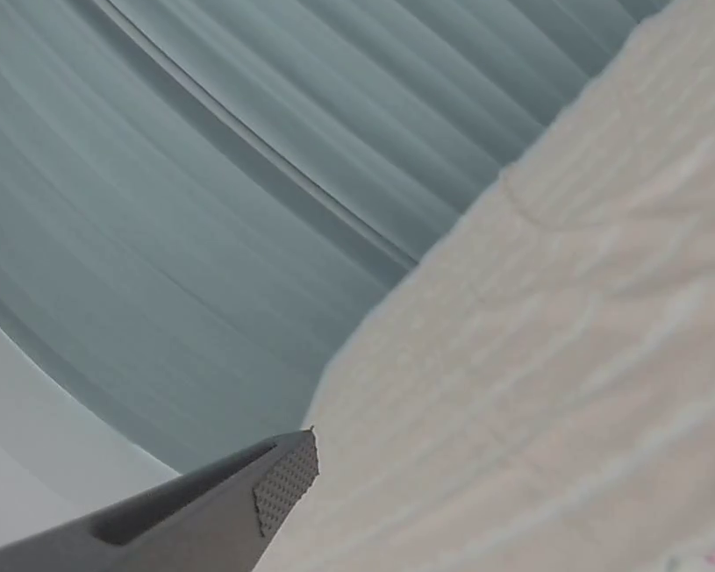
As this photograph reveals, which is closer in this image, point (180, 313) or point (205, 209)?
point (205, 209)

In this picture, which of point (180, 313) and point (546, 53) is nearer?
point (546, 53)

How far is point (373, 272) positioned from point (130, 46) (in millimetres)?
1060

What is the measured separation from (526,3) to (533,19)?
0.049m

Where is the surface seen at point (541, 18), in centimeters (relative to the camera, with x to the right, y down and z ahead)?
(44.9, -70.3, 99.2)

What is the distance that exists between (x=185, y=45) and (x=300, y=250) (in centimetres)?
71.9

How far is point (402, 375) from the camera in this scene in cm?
72.1

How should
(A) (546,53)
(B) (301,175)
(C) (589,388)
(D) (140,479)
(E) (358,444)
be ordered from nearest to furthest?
(C) (589,388) → (E) (358,444) → (A) (546,53) → (B) (301,175) → (D) (140,479)

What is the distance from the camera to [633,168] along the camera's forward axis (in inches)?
16.72

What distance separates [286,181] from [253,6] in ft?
1.691

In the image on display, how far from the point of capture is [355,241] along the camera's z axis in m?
1.424

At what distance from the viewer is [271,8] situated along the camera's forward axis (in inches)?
46.23

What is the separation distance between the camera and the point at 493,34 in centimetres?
104.8

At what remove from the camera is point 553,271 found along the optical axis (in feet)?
1.514

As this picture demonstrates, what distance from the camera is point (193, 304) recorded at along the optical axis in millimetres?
1720

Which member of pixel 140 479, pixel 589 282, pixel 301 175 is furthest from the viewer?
pixel 140 479

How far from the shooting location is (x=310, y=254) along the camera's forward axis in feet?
4.874

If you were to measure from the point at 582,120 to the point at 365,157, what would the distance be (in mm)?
707

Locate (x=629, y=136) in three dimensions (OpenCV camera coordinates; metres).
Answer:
(0.339, -0.188, 0.483)

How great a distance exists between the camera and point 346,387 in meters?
1.001

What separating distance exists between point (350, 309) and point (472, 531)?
4.003 feet

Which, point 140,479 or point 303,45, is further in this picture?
point 140,479

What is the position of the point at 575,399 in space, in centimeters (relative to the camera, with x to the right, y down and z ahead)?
(15.6, 9.0, 31.0)
